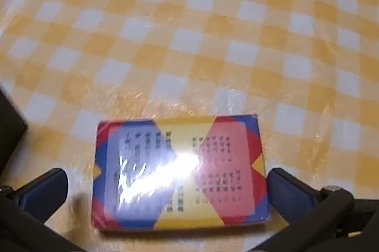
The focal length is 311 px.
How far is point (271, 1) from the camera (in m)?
0.22
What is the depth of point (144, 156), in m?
0.13
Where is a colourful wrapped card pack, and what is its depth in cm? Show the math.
Pixel: (179, 173)
Endpoints: (93, 178), (265, 169)
Apparent size = √((265 − 93)² + (178 − 169)²) = 172 px
Physical size ≈ 7.5 cm
Distance = focal length × physical size / apparent size = 311 × 7.5 / 172 = 13.6 cm
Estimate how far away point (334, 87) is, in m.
0.18
